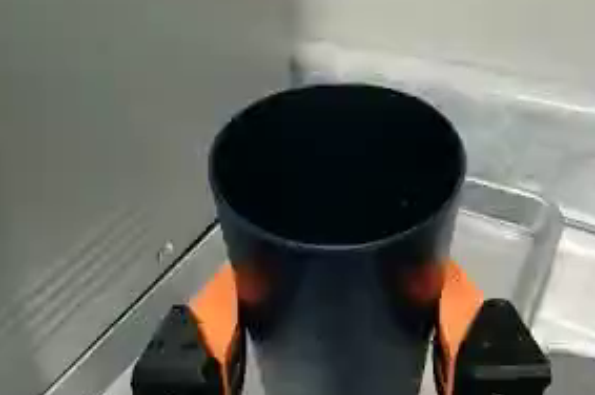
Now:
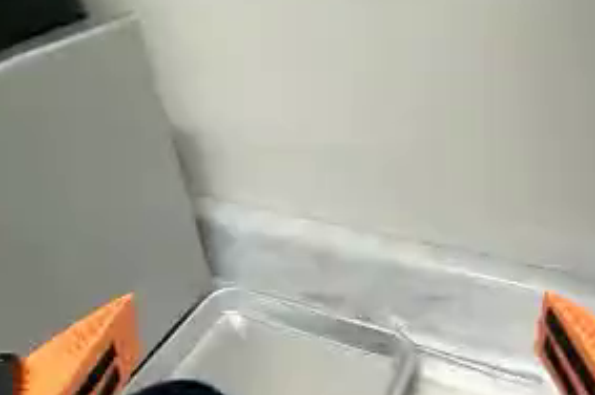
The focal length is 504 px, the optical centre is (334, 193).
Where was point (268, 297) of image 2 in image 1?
hidden
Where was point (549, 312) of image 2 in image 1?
moved
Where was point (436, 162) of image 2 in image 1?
out of view
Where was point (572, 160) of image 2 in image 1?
out of view
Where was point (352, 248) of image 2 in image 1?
[484, 92]
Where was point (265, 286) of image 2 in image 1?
hidden
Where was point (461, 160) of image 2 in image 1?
out of view
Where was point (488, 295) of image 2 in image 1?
out of view
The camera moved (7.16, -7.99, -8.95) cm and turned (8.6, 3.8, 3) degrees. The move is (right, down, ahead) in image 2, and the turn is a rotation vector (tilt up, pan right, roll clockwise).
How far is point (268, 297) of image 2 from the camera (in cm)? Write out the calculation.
Match in image 1: hidden, so can't triangulate
Depth by eye ≈ 54.9 cm
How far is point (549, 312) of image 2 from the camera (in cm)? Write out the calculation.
Match in image 1: it moved, so can't triangulate
Depth by eye ≈ 17.1 cm
